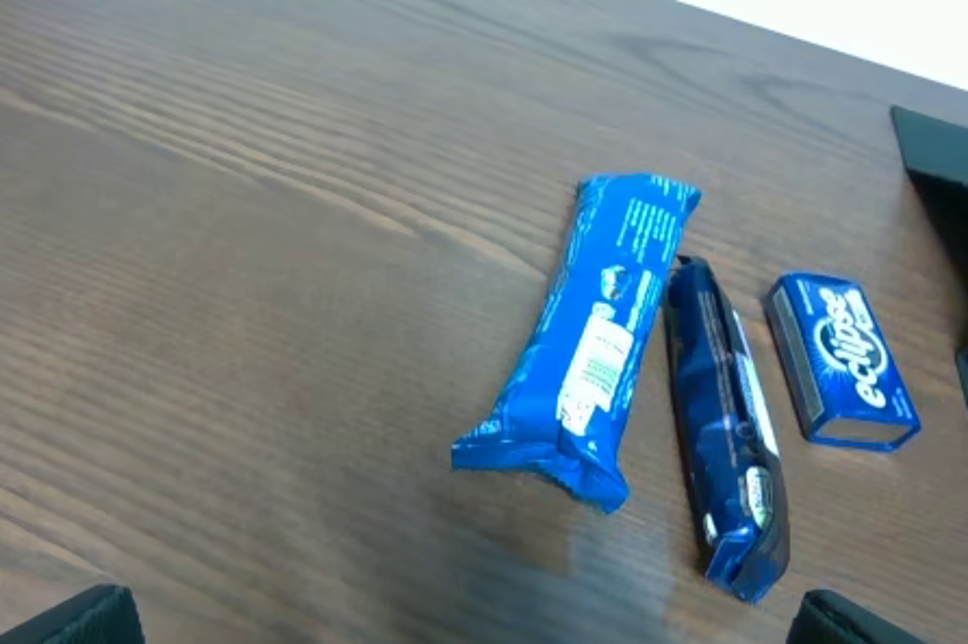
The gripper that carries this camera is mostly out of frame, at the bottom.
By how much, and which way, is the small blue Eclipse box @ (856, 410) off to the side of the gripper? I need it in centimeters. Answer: right: 15.1 cm
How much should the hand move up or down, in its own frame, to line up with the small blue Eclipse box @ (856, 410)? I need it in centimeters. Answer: down: 5.6 cm
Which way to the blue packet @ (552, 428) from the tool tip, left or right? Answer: right
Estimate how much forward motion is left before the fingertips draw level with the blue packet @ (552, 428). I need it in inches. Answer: 4.6 in
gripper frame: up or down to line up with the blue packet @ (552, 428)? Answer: down
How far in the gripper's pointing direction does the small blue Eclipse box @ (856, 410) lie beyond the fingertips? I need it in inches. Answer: 6.4 in
